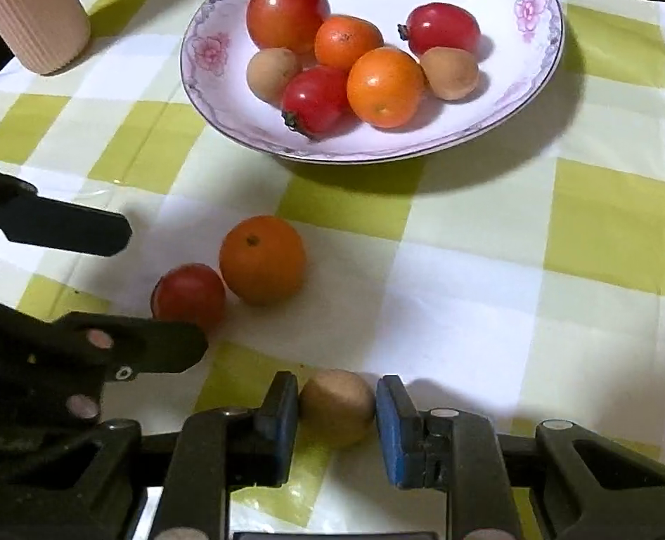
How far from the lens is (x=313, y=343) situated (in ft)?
0.646

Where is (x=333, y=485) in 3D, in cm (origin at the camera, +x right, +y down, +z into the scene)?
(0.0, 7.5, 17.1)

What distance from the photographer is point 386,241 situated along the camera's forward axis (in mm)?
211

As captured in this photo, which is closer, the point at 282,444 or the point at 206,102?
the point at 282,444

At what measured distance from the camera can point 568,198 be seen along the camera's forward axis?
20.3 centimetres

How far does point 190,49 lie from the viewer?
0.787 ft

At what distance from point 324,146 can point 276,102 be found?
0.034 m

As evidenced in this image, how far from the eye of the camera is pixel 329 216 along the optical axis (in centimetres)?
22.2

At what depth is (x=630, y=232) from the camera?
0.190 metres

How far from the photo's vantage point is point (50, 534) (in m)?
0.052

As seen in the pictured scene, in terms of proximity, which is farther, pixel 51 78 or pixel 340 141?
pixel 51 78

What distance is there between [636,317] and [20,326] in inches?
7.94

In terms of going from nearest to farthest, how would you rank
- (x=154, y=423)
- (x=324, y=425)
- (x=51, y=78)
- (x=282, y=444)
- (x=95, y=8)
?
1. (x=282, y=444)
2. (x=324, y=425)
3. (x=154, y=423)
4. (x=51, y=78)
5. (x=95, y=8)

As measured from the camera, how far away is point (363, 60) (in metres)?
0.212

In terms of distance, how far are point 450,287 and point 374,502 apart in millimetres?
85

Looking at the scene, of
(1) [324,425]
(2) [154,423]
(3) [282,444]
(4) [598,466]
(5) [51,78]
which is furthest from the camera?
(5) [51,78]

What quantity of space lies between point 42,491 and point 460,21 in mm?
237

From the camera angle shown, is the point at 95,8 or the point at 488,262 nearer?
the point at 488,262

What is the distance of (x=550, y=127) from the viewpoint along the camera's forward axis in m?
0.221

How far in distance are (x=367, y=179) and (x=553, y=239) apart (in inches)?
3.28

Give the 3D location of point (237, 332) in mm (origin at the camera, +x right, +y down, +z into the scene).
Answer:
(-38, 25, 204)

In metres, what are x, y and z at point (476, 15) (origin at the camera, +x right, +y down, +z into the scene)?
(0.077, -0.136, 0.249)

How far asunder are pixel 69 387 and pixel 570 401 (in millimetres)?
159
